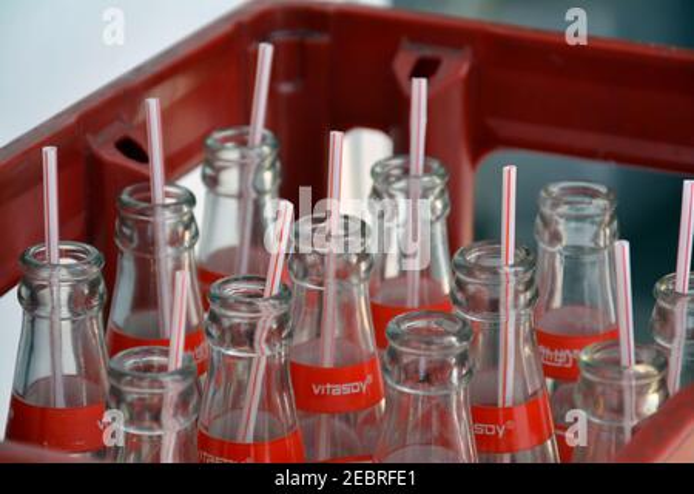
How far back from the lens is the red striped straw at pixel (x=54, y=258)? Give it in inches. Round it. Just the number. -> 41
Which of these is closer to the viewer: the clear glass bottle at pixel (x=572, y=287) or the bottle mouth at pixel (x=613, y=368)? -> bottle mouth
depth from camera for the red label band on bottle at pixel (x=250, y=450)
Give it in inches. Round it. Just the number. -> 39
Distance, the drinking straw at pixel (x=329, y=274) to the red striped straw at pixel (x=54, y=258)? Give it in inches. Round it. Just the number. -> 5
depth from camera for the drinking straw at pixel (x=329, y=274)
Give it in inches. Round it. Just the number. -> 42
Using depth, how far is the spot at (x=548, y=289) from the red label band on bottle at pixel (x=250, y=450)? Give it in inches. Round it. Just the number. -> 9
